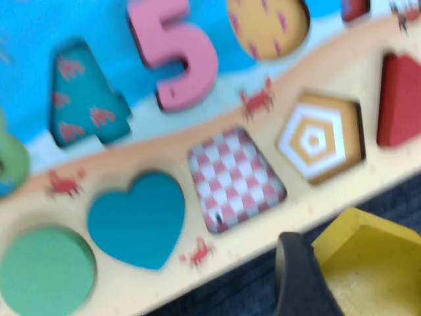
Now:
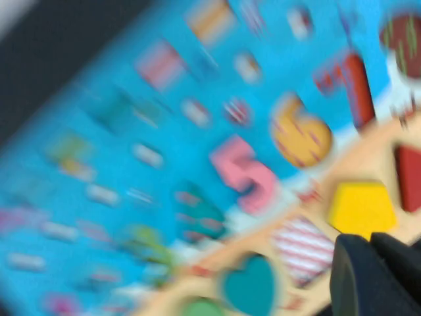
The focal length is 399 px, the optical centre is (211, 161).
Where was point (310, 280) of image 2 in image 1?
[231, 226]
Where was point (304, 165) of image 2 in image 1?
[260, 57]
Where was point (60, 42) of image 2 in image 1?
out of view
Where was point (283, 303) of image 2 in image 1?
[185, 251]
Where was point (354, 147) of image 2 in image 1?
[334, 43]
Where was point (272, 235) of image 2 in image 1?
[193, 149]
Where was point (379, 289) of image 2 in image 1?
on the gripper
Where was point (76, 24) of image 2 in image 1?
out of view
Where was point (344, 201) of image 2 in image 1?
[304, 117]
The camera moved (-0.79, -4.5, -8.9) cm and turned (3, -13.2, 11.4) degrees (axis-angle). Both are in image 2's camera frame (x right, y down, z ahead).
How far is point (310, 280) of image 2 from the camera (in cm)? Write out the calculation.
In image 1: (231, 226)
Lens distortion: small
Without the rotation = (231, 226) rotated by (-3, 13.2, -11.4) degrees = (342, 236)
Disparity in y = 236 − 280 = -44 px
Pixels from centre = 236 − 161 = 75 px
Depth = (focal length × move down − pixels from centre × move ahead) / disparity = (399 × (-4.5) − 75 × (-8.9)) / (-44) = (-1795.5 − (-667.5)) / (-44) = -1128 / (-44) = 25.6 cm
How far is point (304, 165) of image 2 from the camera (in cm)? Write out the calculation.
In image 1: (260, 57)
Lens distortion: small
Without the rotation = (260, 57) rotated by (-3, 13.2, -11.4) degrees = (335, 57)
Disparity in y = 57 − 165 = -108 px
Pixels from centre = 57 − 161 = -104 px
Depth = (focal length × move down − pixels from centre × move ahead) / disparity = (399 × (-4.5) − (-104) × (-8.9)) / (-108) = (-1795.5 − 925.6) / (-108) = -2721.1 / (-108) = 25.2 cm
